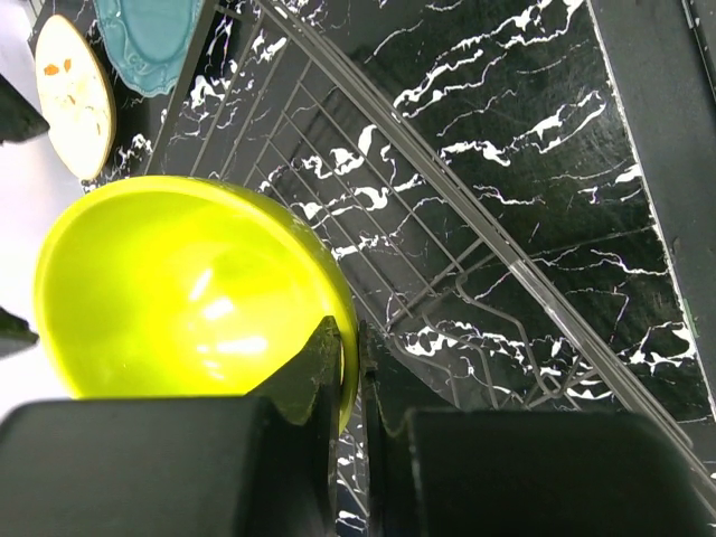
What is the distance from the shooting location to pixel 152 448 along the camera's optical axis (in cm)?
3.2

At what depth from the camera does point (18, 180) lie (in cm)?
62.4

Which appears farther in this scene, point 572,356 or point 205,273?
point 572,356

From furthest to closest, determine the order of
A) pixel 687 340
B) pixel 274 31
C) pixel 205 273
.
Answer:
pixel 274 31 > pixel 687 340 > pixel 205 273

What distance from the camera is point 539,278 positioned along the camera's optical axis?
0.980 feet

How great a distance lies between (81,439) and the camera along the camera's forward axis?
3.2 centimetres

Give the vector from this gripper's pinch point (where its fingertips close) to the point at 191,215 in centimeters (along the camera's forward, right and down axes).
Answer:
(0.4, -5.7, -4.0)

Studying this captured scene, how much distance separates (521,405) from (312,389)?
290mm

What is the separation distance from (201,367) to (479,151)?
0.228 meters

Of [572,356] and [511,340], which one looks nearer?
[572,356]

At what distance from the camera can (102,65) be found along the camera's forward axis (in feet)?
1.840

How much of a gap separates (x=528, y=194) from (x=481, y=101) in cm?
7.0

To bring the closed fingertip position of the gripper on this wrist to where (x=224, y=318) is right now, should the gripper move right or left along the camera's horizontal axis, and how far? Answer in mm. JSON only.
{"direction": "left", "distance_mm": 53}

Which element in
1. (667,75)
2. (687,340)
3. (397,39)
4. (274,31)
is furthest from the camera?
(274,31)

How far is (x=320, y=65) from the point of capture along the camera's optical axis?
1.179 feet

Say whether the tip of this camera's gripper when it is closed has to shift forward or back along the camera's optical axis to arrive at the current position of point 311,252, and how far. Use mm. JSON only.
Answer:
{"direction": "back", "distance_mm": 28}

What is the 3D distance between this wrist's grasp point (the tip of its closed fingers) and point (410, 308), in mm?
225

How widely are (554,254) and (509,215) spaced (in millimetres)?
39

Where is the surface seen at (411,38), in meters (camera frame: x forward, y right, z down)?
(0.309, 0.037, -0.167)

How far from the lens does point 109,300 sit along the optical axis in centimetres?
16.3

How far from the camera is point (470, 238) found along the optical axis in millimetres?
321

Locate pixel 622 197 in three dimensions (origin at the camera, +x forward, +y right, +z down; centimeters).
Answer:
(25.8, 15.7, -4.5)

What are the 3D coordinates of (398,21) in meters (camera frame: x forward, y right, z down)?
(0.311, 0.028, -0.180)

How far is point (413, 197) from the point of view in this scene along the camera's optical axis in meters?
0.340

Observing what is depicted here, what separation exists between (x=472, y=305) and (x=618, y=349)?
0.100m

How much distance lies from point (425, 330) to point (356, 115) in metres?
0.185

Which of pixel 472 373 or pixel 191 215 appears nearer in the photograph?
pixel 191 215
